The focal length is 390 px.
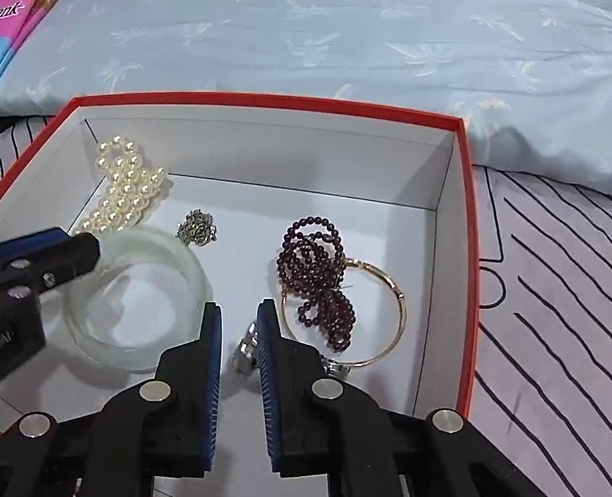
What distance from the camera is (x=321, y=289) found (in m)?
0.183

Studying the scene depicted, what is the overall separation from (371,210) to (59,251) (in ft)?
0.524

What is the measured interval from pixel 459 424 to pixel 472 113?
0.620 feet

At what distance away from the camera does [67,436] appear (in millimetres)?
63

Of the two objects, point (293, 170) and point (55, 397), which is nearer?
point (55, 397)

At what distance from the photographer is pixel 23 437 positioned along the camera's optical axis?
0.182 feet

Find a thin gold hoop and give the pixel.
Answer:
(394, 300)

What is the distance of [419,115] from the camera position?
0.552 feet

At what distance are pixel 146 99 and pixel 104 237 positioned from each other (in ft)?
0.270

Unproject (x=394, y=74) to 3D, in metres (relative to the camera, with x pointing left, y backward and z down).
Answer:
(-0.061, -0.233, -0.111)

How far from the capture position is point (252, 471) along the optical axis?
0.477ft

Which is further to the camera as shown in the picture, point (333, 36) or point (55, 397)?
point (333, 36)

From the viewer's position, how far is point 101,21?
0.334 m

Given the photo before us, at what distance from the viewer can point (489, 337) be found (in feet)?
0.563

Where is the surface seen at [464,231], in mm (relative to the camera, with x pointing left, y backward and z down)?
(-59, -138, -5)

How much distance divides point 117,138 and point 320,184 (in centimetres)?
13.0

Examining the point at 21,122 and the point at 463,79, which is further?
the point at 21,122

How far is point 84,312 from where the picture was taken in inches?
7.41
